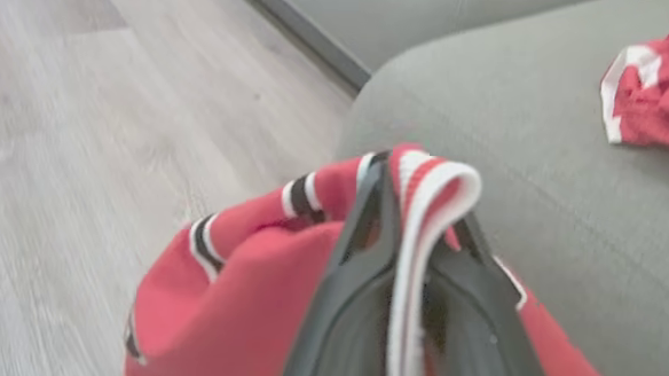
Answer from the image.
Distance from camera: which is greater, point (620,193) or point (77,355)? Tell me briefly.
point (77,355)
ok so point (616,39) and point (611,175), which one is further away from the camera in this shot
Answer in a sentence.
Point (616,39) lies farther out.
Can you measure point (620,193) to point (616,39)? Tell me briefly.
Best guess: 26.6 centimeters.
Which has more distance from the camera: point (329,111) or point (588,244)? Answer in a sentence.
Point (329,111) is further.
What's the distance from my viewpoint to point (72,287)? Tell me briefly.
Around 74.6 centimeters.
